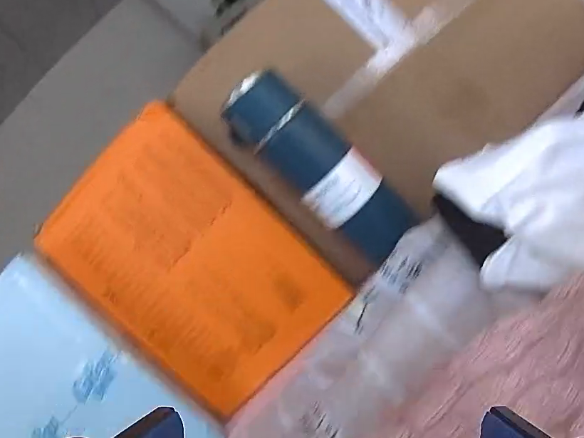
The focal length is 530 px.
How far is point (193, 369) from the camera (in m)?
0.534
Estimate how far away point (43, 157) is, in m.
3.572
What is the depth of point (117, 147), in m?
0.475
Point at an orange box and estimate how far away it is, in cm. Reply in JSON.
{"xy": [162, 238], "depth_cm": 50.0}
